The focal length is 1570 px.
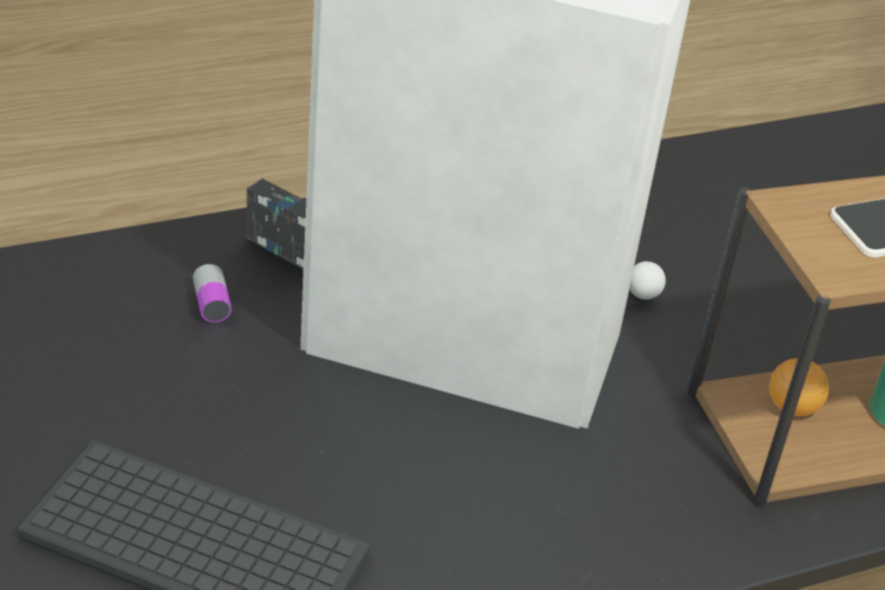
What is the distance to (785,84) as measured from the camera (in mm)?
4001

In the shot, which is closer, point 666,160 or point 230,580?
point 230,580

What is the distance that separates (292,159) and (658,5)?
226.6 centimetres

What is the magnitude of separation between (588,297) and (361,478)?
0.287 meters

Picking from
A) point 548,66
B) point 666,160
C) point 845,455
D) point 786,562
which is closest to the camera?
point 548,66

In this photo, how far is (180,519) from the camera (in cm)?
147.6

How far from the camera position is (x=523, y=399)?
1640mm

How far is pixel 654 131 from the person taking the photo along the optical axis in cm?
148.0

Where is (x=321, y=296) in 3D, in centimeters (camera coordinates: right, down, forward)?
(-12.6, 0.1, 163.8)

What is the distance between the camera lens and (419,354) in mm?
1646

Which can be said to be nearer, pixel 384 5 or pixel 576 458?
pixel 384 5

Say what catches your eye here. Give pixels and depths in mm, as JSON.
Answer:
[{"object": "box", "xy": [277, 220], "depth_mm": 1786}, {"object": "ball", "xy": [647, 280], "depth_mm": 1786}]

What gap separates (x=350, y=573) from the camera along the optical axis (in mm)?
1449

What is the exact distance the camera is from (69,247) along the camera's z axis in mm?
1796

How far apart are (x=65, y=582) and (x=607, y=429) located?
57.0cm

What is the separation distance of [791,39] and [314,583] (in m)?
3.087

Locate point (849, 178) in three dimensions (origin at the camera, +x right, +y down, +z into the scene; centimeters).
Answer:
(52.8, -15.1, 204.2)

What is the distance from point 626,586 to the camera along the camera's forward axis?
4.865 ft
